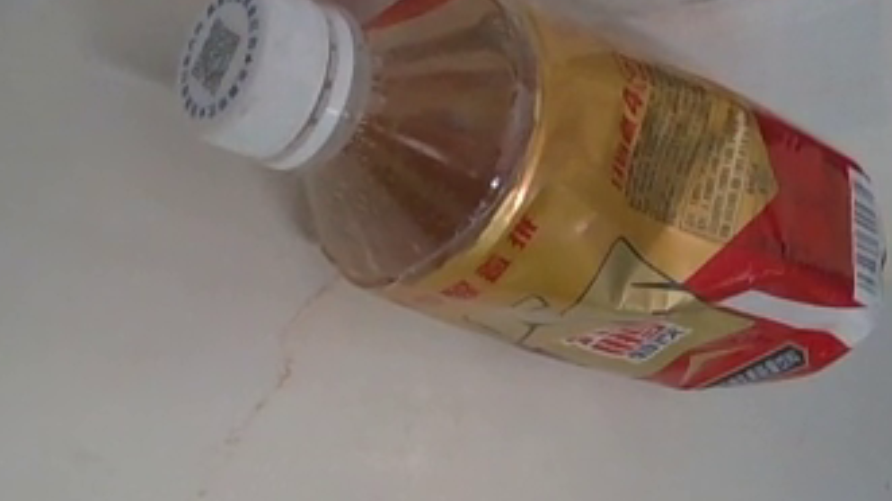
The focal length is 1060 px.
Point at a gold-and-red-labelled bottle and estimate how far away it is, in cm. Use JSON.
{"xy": [540, 187], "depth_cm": 19.2}
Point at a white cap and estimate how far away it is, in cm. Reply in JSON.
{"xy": [270, 71], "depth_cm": 17.4}
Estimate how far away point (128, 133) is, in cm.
20.6
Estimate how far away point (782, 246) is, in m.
0.236
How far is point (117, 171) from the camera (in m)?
0.203
